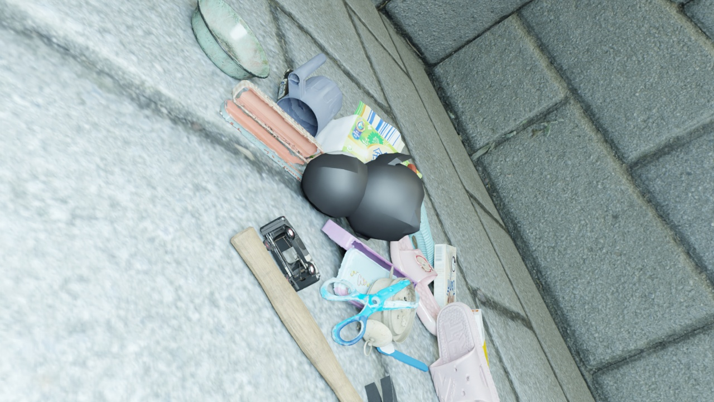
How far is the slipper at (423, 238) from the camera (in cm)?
110.6
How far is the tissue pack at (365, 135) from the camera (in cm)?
94.1
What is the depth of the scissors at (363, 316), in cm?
68.0
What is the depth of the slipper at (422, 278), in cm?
98.7
